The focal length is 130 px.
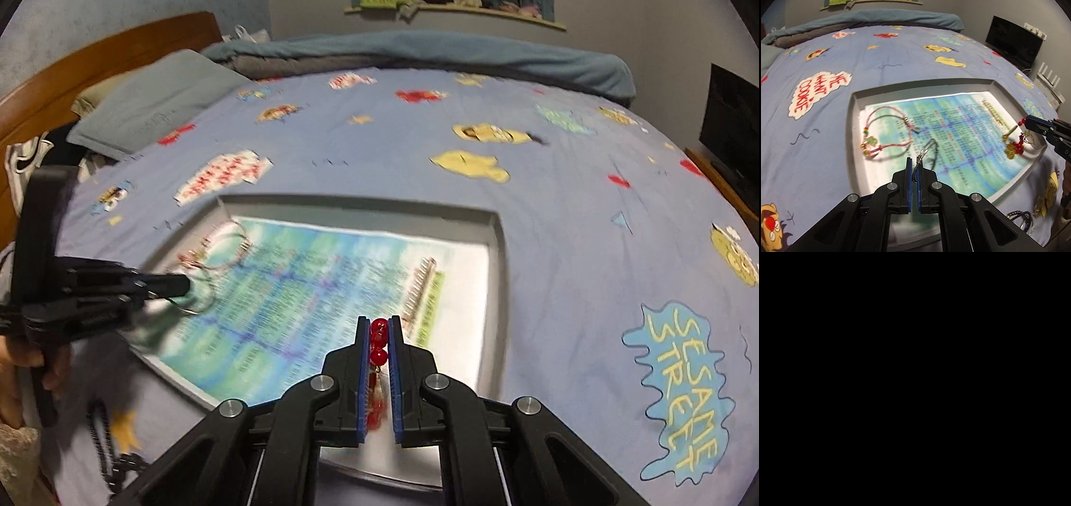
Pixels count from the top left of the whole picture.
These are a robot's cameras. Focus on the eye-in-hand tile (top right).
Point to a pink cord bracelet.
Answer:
[885, 133]

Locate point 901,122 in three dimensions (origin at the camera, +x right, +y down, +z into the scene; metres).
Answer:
(-0.021, -0.005, 0.177)

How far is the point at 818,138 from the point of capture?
0.141 metres

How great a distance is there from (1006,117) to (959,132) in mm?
131

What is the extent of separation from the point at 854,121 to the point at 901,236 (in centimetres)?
14.5

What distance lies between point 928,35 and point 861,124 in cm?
67.6

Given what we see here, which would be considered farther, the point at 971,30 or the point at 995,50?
the point at 971,30

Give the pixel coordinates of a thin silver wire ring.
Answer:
(920, 159)

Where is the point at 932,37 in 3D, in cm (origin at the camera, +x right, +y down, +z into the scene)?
(9.1, -47.2, 56.0)

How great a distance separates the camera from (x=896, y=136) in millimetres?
162

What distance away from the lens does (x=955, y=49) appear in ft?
1.535

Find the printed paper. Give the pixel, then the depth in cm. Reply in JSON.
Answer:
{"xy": [956, 125], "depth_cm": 18.7}

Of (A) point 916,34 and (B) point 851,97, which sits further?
(A) point 916,34

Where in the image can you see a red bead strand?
(1016, 145)

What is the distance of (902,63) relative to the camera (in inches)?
11.68

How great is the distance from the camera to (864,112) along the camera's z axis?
0.179m

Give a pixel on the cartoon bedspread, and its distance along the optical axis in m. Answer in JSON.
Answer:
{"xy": [811, 137], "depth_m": 0.138}

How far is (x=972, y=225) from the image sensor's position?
50 mm

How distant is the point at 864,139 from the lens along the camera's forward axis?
15.0cm

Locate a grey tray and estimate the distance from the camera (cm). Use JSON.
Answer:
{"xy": [857, 116], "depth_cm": 16.4}

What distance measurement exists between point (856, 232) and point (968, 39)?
1.085 meters

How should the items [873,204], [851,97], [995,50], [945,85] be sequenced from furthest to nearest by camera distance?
[995,50]
[945,85]
[851,97]
[873,204]

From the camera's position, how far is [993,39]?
3.665 ft
